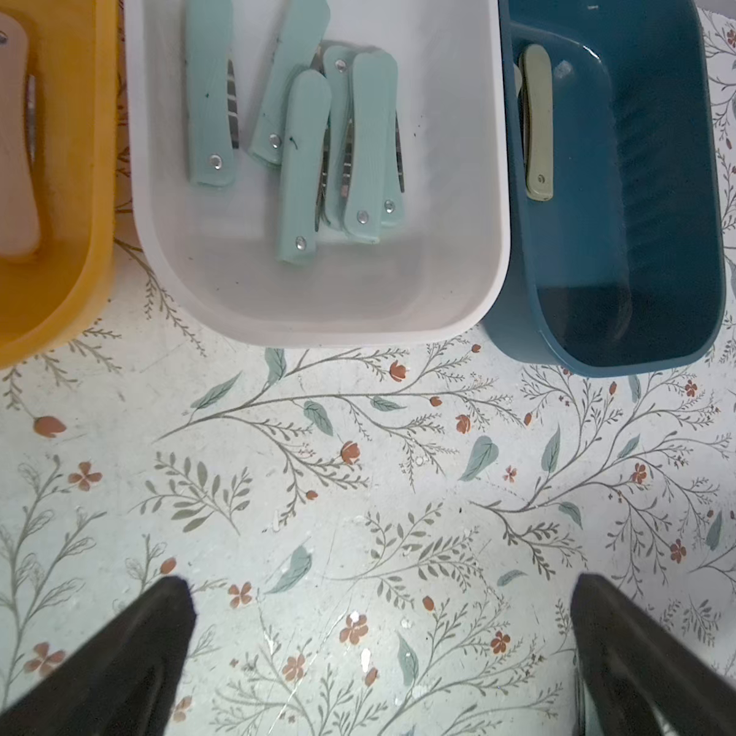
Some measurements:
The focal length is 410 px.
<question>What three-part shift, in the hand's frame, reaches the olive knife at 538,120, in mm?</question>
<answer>Right 100 millimeters, up 101 millimeters, forward 259 millimeters</answer>
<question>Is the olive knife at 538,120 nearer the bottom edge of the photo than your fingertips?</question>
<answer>No</answer>
